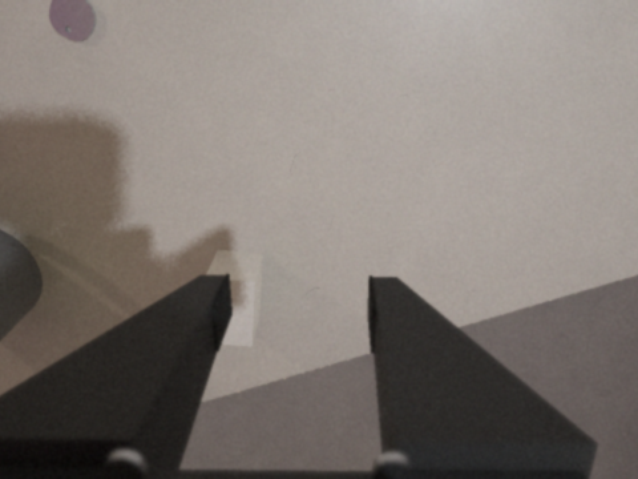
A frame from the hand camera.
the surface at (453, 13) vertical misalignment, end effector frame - 2.7 inches up
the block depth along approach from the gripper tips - 8.0 inches
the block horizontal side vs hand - Left
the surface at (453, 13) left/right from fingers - 3.2 inches to the right
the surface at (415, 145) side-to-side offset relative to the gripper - 2.4 inches to the right
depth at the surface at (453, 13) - 13.0 inches
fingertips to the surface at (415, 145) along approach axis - 9.6 inches
